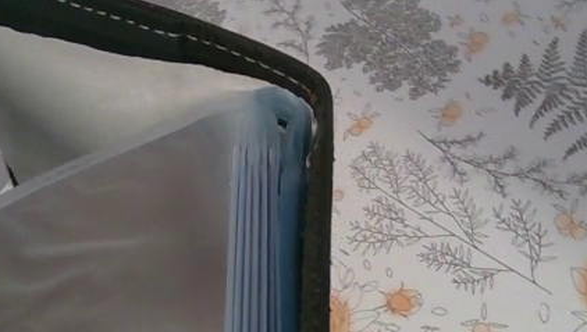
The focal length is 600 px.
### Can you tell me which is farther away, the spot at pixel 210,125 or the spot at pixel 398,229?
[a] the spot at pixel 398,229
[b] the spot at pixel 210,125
a

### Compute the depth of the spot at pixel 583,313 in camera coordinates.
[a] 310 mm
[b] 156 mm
a

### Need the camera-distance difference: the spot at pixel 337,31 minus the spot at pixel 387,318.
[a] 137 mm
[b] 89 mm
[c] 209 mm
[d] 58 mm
a

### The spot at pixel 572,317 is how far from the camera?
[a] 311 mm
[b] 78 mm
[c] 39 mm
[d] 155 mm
a

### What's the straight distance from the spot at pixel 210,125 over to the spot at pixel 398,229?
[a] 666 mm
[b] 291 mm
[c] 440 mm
b

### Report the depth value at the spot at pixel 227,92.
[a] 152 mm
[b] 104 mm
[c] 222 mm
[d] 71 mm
b

